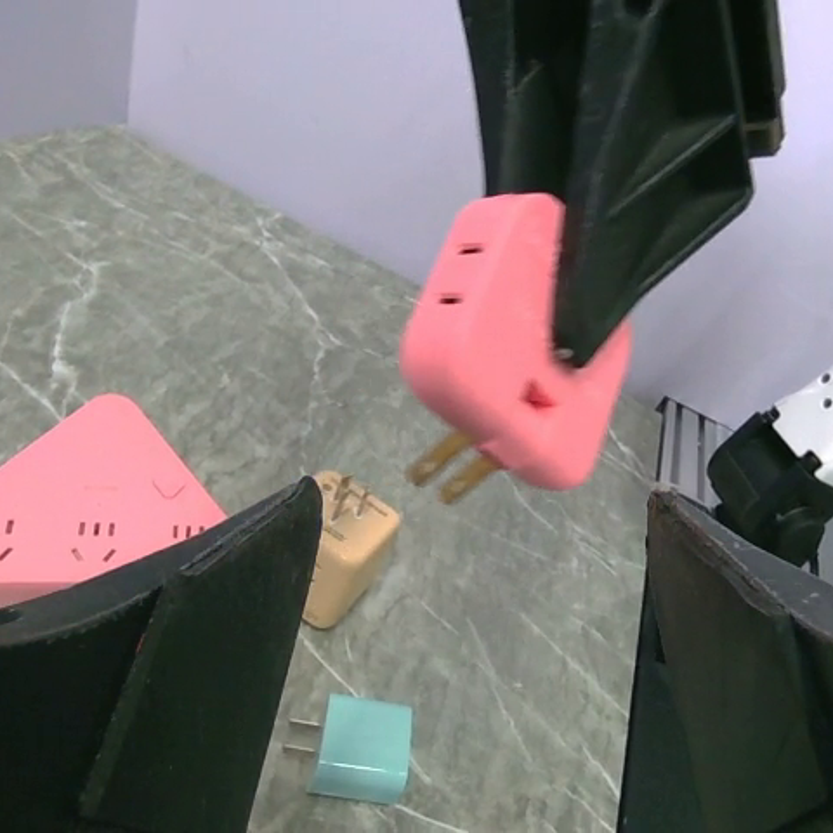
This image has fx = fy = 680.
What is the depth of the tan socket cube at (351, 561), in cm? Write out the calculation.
Physical span ~ 7.0 cm
Opposite edges: (348, 610), (358, 484)
Span in pixels = sqrt((358 - 348)**2 + (610 - 484)**2) = 126 px
Depth = focal length * physical span / span in pixels = 680 * 7.0 / 126 = 37.8 cm
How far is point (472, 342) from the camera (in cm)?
13.6
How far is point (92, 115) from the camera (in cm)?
73.6
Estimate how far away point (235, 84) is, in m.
0.734
